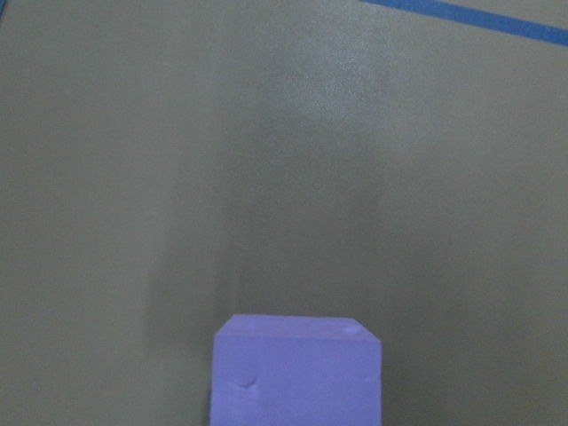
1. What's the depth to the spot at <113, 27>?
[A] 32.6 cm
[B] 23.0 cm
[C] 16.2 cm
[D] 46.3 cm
B
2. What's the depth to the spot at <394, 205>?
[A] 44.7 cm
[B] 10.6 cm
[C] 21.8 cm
C
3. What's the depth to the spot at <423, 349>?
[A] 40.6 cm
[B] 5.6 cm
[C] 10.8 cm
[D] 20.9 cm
D
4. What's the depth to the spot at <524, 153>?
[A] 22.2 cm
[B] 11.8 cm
A
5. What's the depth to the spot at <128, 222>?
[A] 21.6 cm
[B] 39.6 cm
A
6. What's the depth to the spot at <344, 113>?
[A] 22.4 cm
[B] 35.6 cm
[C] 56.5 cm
A
